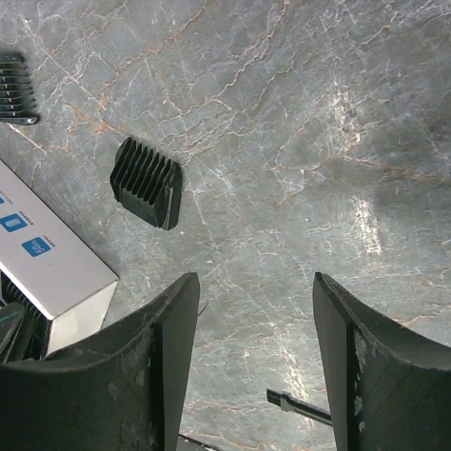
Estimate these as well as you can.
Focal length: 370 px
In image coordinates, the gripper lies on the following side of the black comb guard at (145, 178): right.
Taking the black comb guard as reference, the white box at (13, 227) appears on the left side in the photo.
